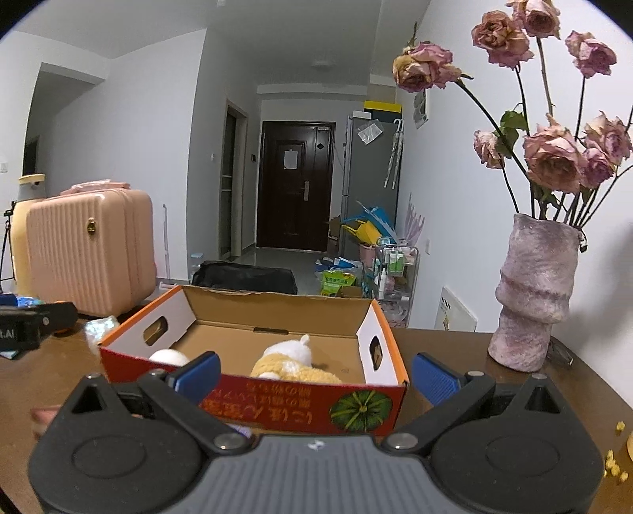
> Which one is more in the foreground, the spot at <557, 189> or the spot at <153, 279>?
The spot at <557, 189>.
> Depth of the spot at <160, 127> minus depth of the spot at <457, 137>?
1.06 m.
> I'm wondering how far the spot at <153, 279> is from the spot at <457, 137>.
1.42 m.
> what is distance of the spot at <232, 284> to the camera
1.26 m.
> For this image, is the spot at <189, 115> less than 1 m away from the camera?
No.
